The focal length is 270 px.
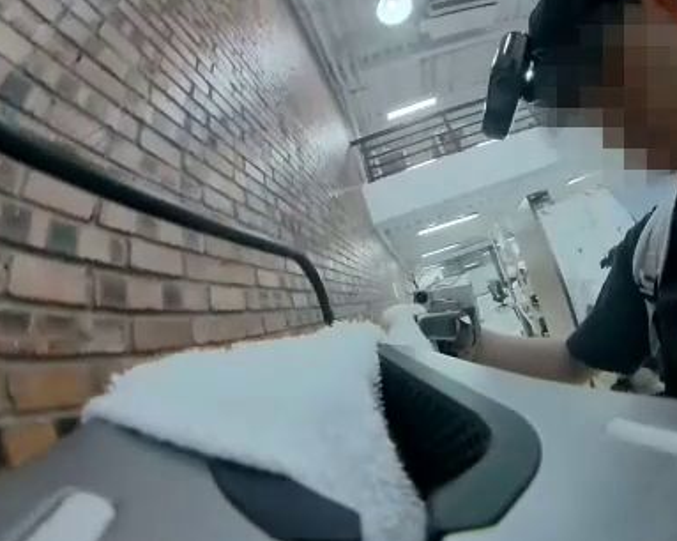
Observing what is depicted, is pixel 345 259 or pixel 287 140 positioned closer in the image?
pixel 287 140

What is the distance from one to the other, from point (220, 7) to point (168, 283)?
1.120 meters

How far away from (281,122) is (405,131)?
9.754 feet

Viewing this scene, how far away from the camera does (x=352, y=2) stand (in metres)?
2.686

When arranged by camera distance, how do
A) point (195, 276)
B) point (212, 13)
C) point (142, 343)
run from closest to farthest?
point (142, 343) < point (195, 276) < point (212, 13)

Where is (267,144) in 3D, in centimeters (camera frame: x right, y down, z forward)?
(-29.0, -49.3, 96.9)

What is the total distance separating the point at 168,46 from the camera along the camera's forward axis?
0.480m

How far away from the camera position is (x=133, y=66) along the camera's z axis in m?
0.384

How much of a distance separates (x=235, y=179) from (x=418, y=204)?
2882 millimetres

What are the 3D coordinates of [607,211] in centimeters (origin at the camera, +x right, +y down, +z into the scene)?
(288.1, -51.2, 202.4)

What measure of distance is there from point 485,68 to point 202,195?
5976 mm

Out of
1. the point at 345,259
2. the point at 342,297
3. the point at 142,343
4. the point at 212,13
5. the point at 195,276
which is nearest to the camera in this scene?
the point at 142,343

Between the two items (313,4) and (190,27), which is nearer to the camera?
(190,27)

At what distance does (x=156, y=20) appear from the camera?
0.427 metres

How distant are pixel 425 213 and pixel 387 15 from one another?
8.938 ft

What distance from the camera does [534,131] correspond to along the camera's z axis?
2.802 metres

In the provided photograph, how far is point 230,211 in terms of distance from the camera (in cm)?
67.1

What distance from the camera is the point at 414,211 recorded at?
10.666 ft

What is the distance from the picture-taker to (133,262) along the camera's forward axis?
0.383 m

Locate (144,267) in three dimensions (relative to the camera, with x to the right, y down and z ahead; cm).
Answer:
(-32.3, 0.6, 40.0)

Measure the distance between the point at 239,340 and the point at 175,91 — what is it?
61.3cm

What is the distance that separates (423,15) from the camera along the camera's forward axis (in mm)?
2923

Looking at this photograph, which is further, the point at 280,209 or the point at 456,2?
the point at 456,2
